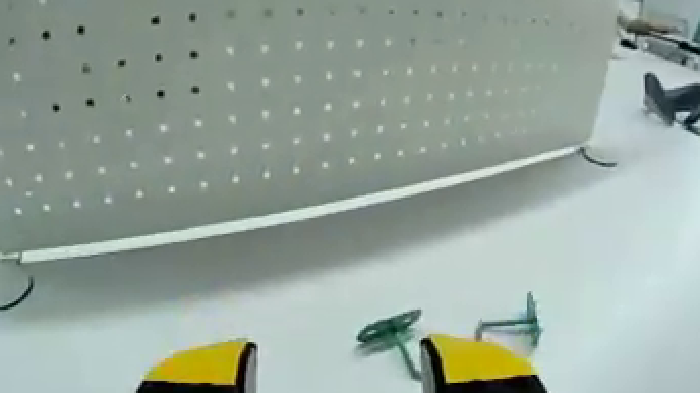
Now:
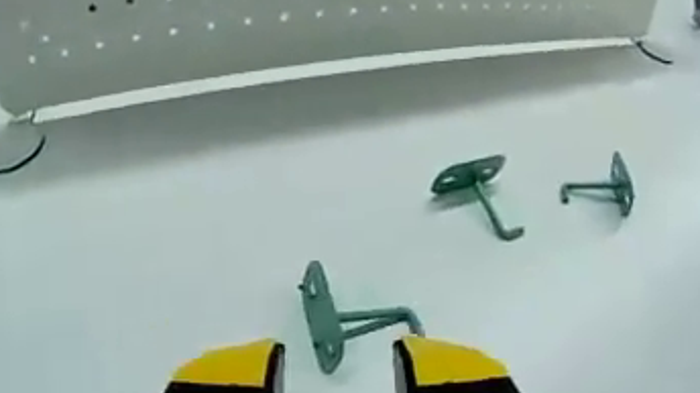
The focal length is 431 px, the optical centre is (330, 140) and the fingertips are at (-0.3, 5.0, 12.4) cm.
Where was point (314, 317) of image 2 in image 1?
out of view
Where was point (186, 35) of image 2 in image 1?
[154, 188]
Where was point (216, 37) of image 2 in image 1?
[183, 190]
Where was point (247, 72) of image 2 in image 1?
[210, 220]
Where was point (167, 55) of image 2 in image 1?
[138, 206]
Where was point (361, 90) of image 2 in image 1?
[314, 238]
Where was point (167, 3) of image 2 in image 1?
[135, 159]
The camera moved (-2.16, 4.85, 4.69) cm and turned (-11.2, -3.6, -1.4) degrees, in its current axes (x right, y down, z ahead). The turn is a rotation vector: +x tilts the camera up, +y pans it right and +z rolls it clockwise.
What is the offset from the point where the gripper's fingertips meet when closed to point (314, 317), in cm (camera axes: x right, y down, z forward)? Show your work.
Same point in image 1: out of view, so can't triangulate
Depth: about 14.8 cm
Right of the camera: about -0.6 cm
Down from the camera: about 6.4 cm
Offset = (right, down, depth) - fingertips = (-0.6, 6.4, 14.8) - (-0.3, 5.0, 12.4) = (-0.3, 1.4, 2.4) cm
Between the fingers? no
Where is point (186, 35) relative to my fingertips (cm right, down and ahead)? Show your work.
Same point in image 1: (154, 188)
Lens distortion: too large to triangulate
Depth: about 27.4 cm
Right of the camera: about -9.8 cm
Down from the camera: about -7.1 cm
Offset = (right, down, depth) - fingertips = (-9.8, -7.1, 27.4) - (-0.3, 5.0, 12.4) = (-9.5, -12.1, 15.0) cm
Between the fingers? no
